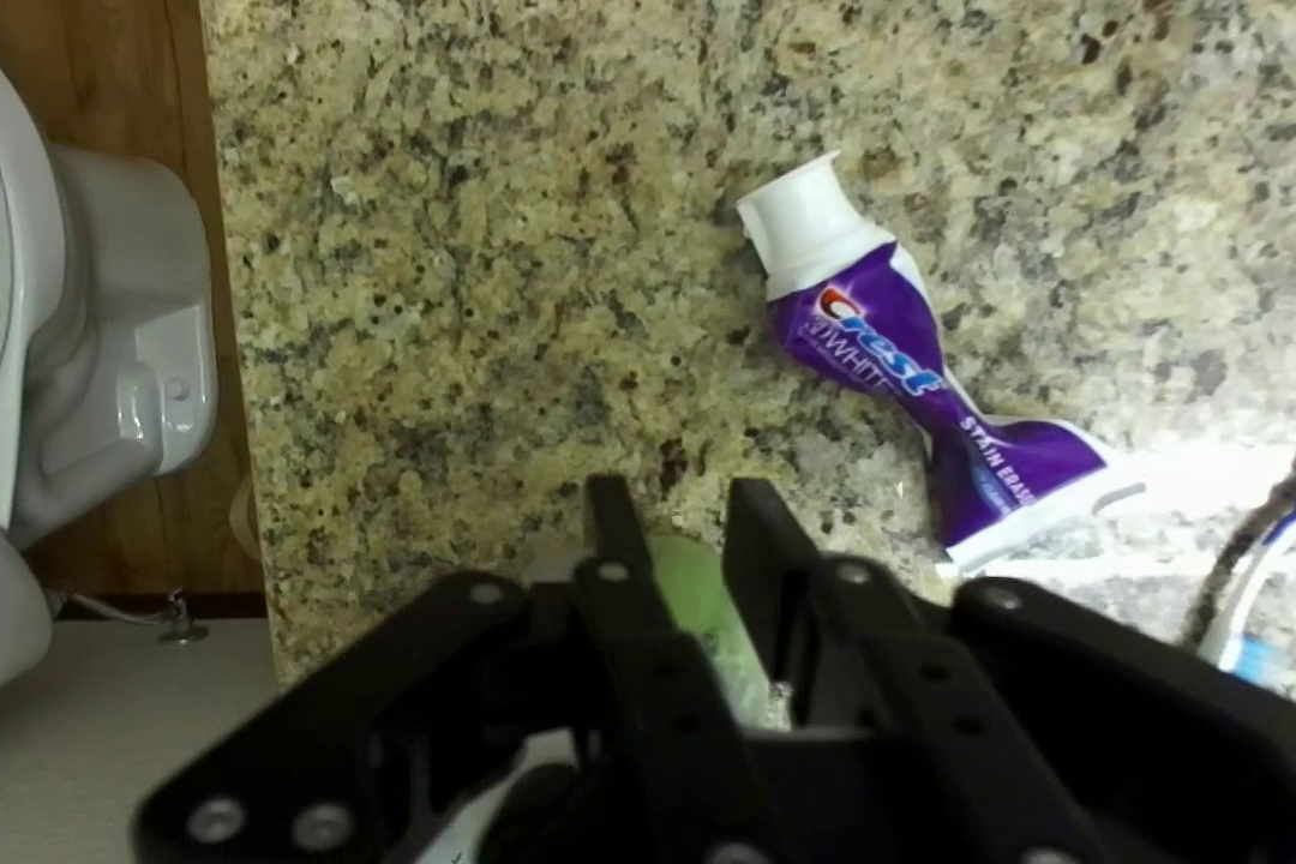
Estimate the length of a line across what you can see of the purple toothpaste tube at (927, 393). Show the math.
Actual size ≈ 12.5 cm
Opposite edges: (741, 198), (1054, 526)
Size in pixels = √((1054 − 741)² + (526 − 198)²) = 453 px
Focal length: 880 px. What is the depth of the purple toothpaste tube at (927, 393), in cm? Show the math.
Depth = focal length × actual size / size in pixels = 880 × 12.5 / 453 = 24.3 cm
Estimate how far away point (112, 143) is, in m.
1.30
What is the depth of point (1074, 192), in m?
0.25
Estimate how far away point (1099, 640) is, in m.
0.11
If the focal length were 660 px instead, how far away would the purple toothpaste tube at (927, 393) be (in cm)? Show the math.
Depth = focal length × actual size / size in pixels = 660 × 12.5 / 453 = 18.2 cm
